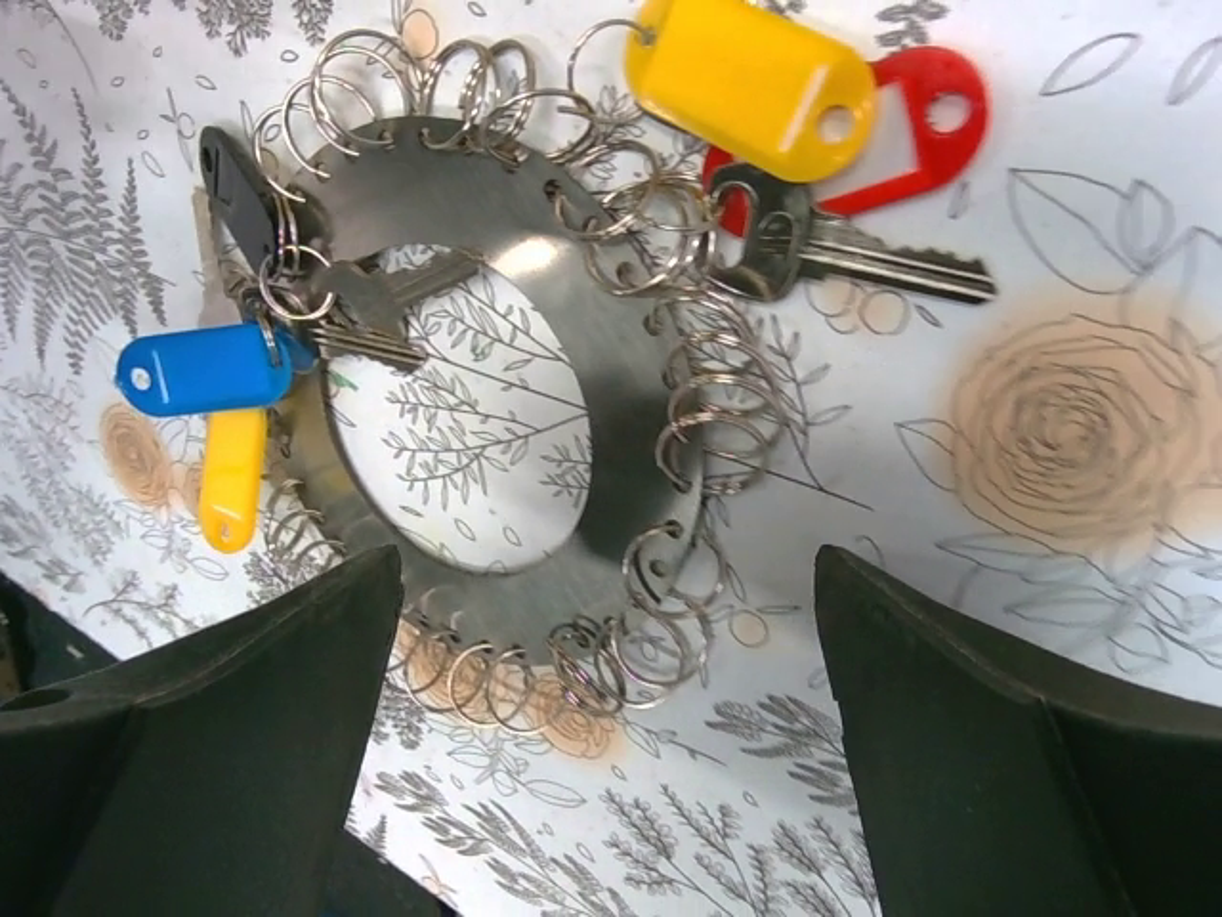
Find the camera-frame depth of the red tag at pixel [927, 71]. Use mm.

Approx. 118 mm.

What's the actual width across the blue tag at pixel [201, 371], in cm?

Approx. 2.2 cm.

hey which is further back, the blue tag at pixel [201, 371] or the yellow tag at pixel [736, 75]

The blue tag.

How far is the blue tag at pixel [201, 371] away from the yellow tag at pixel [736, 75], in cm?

Approx. 15.3 cm.

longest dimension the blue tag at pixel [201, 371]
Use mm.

Approx. 52 mm.

